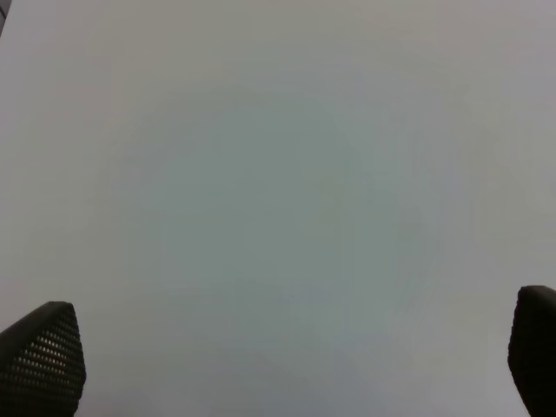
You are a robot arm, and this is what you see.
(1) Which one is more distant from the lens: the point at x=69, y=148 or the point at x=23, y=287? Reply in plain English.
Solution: That would be the point at x=69, y=148.
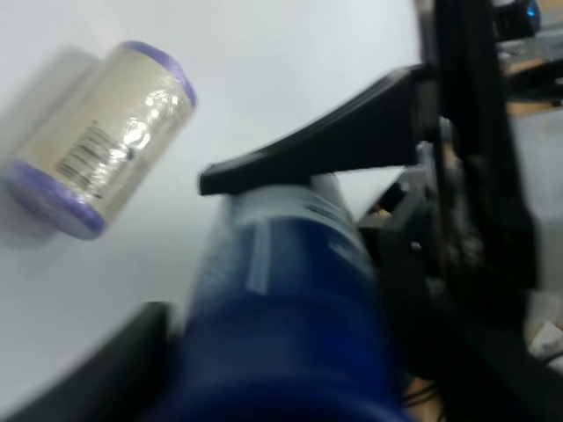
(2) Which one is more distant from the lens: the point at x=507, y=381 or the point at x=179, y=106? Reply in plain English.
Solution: That would be the point at x=179, y=106.
